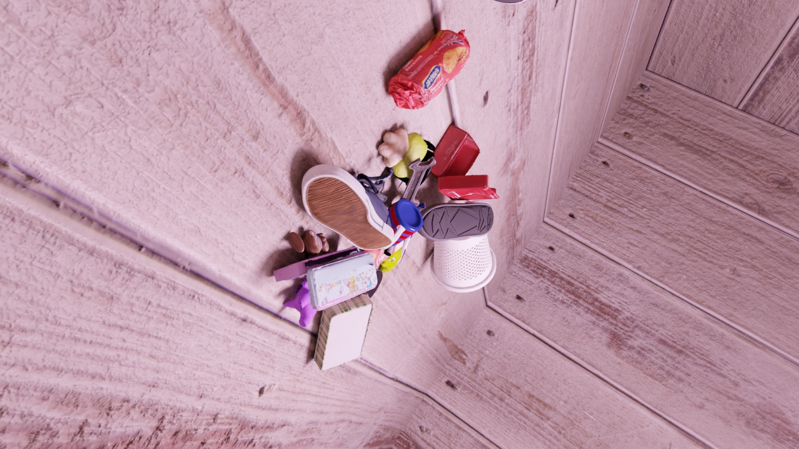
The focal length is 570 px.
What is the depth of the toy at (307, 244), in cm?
100.7
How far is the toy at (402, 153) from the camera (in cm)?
109.9
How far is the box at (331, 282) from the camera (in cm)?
105.0
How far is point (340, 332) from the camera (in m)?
1.29
